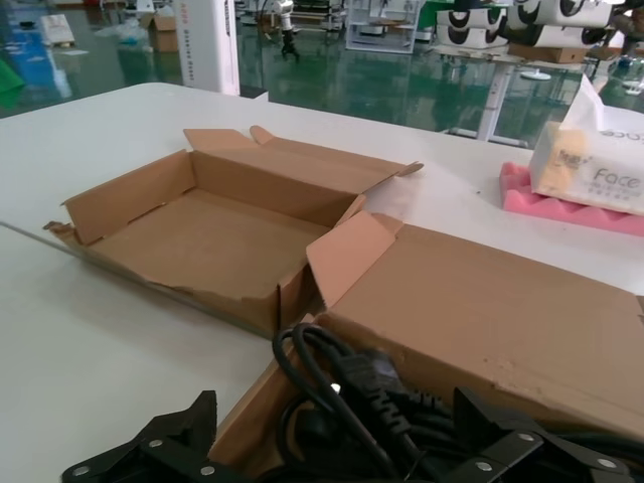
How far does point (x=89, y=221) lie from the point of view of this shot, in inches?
about 15.6 inches
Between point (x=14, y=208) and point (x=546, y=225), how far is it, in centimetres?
about 64.4 centimetres
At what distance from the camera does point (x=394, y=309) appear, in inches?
about 11.7 inches
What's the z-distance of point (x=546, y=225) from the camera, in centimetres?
about 47.7 centimetres
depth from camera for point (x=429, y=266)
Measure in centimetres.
about 36.9 centimetres
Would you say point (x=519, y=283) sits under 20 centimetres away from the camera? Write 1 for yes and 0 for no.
0
